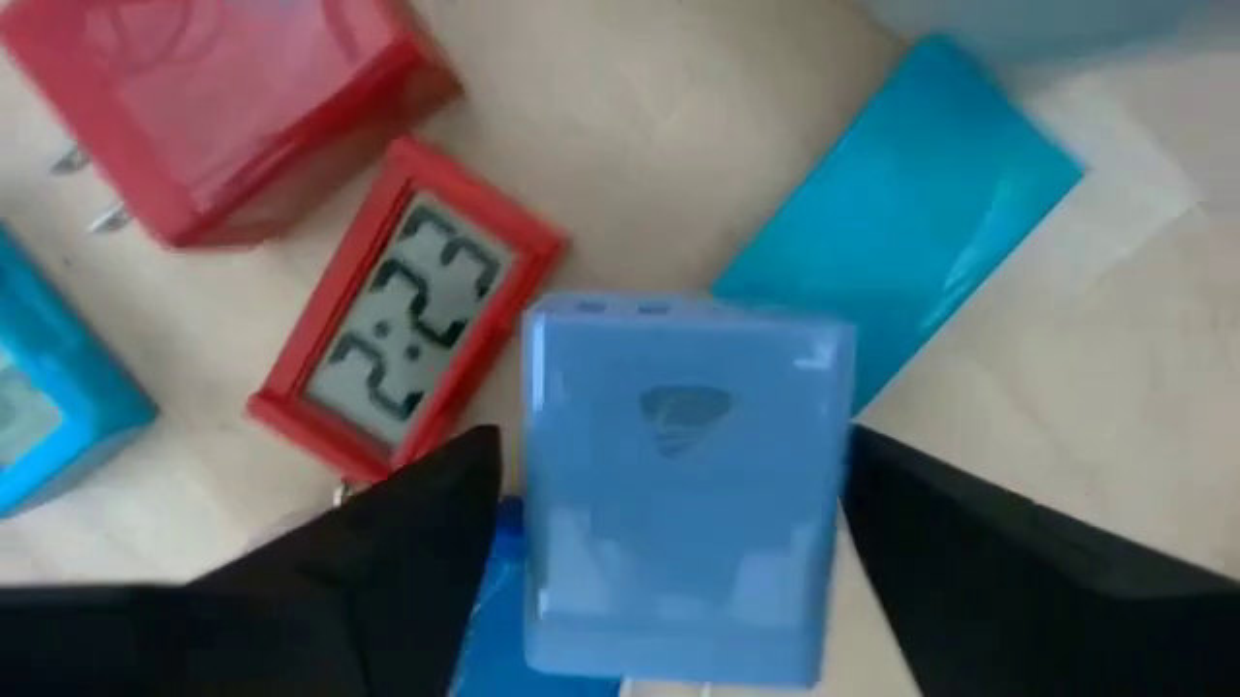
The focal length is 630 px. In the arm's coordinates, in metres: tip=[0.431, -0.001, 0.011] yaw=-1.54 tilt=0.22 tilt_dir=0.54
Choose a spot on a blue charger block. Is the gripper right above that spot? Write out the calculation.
Blue charger block: at (682, 483)
Spot straight below the gripper: (678, 450)
Offset right in the image ≈ 0.001 m
Offset up in the image ≈ 0.004 m
Image right, in the arm's axes = (cos(yaw), sin(yaw)) = (cos(-1.54), sin(-1.54)) = (0.031, -1.000)
Image up, in the arm's axes = (-sin(yaw), cos(yaw)) = (1.000, 0.031)
Move = offset right × image right + offset up × image up = 0.001 × (0.031, -1.000) + 0.004 × (1.000, 0.031) = (0.004, -0.001) m
New position = tip + move = (0.431, -0.001) + (0.004, -0.001) = (0.435, -0.002) m
Length of the move = √(0.004² + (-0.001)²) = 0.004 m
Lined up (within 0.02 m)? 0.004 < 0.02, so yes
